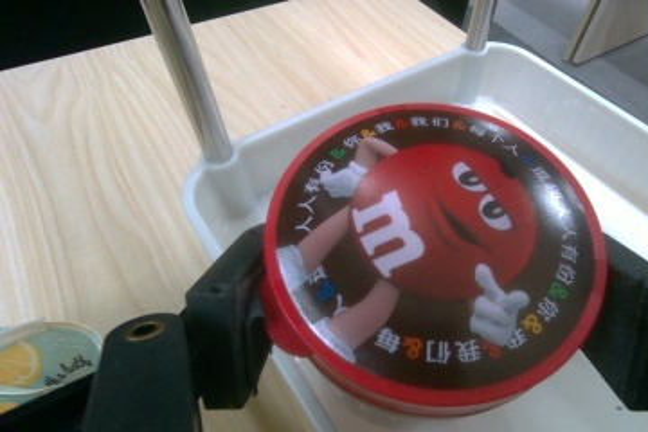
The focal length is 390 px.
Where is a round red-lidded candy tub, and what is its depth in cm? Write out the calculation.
Position in the image: (432, 261)
Edge pixels: (265, 260), (603, 260)
Apparent size = 603 - 265 = 338 px
Real size: about 6.6 cm
Distance = focal length * real size / apparent size = 390 * 6.6 / 338 = 7.6 cm
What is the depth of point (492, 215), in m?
0.081
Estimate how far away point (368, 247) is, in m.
0.075
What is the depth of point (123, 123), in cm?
29.0
